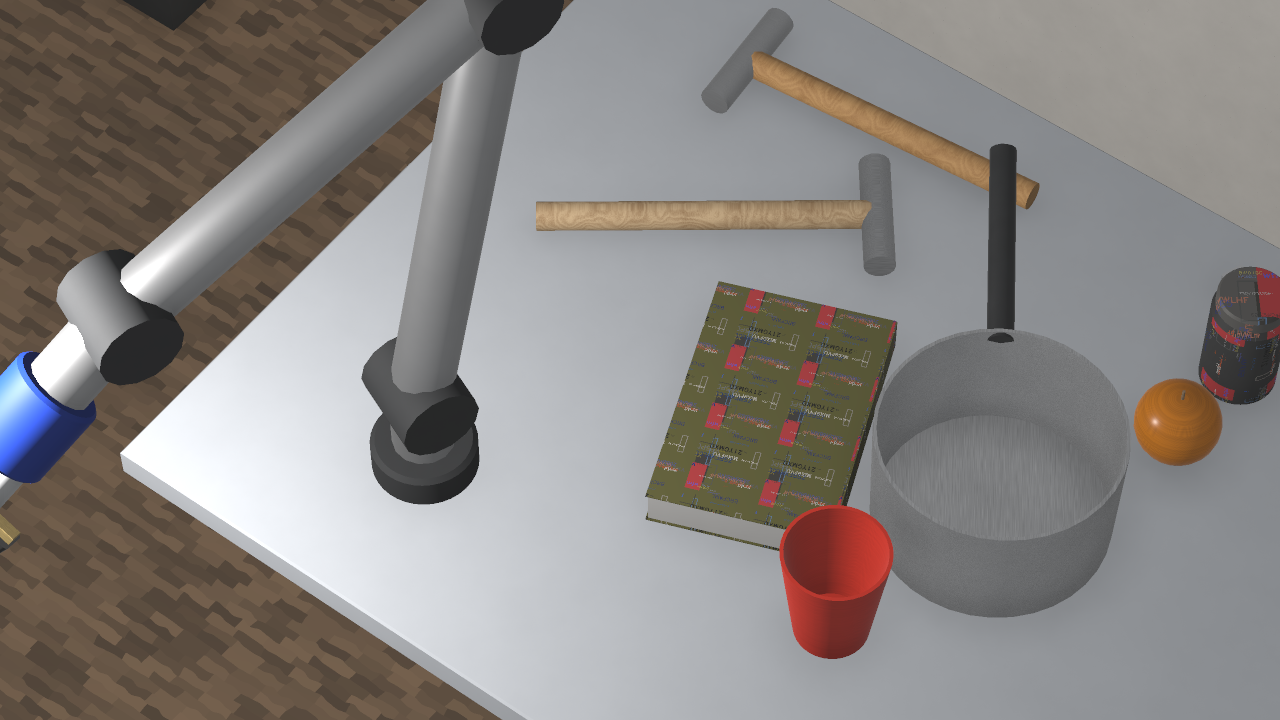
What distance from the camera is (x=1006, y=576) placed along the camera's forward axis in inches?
115.64

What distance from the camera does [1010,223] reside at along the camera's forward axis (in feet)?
10.01

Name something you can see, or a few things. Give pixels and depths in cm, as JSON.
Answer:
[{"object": "hammer", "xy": [842, 105], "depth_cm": 326.3}, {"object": "jar", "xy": [1242, 337], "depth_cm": 303.0}]

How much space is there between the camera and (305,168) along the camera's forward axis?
105.33 inches

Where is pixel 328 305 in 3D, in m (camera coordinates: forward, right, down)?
(3.169, -0.259, -0.045)

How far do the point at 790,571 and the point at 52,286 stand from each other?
1.50m

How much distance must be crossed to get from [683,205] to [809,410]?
0.24 m

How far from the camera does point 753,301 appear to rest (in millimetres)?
3128

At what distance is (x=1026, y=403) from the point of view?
3075mm

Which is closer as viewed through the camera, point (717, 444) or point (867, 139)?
point (717, 444)

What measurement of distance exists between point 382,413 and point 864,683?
0.45 meters

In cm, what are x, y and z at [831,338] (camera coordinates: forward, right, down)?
(310.5, 15.6, -1.8)

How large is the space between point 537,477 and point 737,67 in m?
0.44

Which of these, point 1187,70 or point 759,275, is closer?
point 759,275

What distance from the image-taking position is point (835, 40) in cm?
333.6

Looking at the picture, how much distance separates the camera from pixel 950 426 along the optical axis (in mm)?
3090

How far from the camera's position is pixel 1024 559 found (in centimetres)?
291.8

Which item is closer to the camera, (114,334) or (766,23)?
(114,334)
